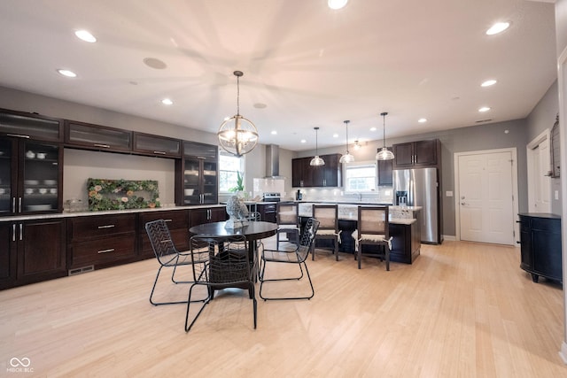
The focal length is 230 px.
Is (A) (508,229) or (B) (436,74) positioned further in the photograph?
(A) (508,229)

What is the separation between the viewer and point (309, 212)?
488 centimetres

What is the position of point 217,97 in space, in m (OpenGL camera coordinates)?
(-1.06, 1.46, -3.74)

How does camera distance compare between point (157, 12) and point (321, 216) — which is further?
point (321, 216)

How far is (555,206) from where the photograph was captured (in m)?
3.47

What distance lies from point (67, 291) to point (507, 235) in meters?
7.91

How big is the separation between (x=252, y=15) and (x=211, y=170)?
4088 millimetres

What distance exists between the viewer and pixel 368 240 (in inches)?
145

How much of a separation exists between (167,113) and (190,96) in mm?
1102

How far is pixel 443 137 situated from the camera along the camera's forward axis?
582 cm

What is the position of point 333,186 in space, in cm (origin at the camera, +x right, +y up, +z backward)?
(160, 8, -747)

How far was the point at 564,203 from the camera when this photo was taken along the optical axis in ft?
5.70

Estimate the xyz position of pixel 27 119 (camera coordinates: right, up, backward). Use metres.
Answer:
(-3.65, 0.99, -3.34)

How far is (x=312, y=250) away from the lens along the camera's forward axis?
169 inches

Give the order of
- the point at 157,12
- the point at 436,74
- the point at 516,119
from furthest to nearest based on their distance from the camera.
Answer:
1. the point at 516,119
2. the point at 436,74
3. the point at 157,12

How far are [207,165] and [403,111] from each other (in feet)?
14.2

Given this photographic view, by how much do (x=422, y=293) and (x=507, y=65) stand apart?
293cm

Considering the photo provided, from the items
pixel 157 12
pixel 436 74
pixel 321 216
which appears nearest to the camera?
pixel 157 12

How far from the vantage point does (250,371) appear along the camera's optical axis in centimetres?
161

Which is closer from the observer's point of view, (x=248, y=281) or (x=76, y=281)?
(x=248, y=281)

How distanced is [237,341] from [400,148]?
225 inches

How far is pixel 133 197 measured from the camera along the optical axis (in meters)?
4.54

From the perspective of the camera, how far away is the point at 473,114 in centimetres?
463
